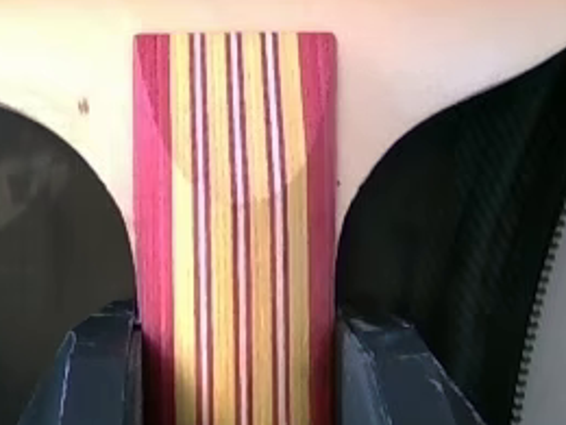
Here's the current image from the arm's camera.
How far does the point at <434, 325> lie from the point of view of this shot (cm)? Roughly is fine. 13 cm.
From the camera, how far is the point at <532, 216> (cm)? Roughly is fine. 14 cm.
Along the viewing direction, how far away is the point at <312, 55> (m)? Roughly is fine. 0.11 m.
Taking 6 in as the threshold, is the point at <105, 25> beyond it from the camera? Nope.
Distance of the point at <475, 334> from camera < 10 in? Yep.
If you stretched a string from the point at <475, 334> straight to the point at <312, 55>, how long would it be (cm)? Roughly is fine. 5 cm.
